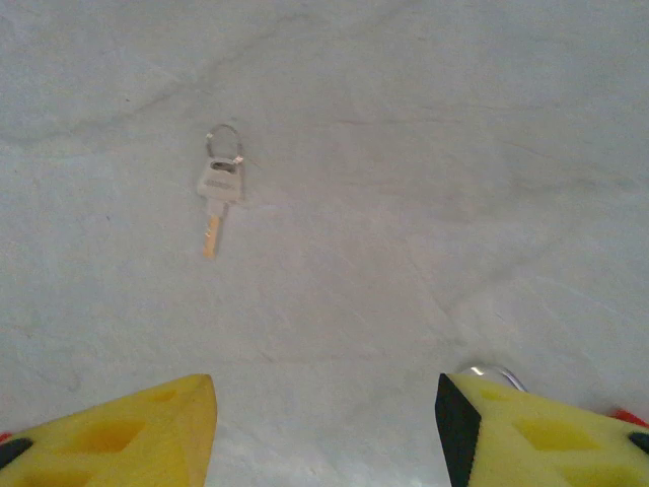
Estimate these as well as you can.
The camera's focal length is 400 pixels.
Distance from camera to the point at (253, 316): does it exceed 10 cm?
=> Yes.
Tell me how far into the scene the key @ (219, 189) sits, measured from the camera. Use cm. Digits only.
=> 21.0
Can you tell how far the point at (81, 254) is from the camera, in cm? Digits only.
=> 21.9
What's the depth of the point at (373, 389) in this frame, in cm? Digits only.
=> 20.1
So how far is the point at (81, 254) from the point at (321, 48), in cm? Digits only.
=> 17.1
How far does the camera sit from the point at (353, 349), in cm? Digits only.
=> 20.2
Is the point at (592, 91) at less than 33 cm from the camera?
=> Yes.
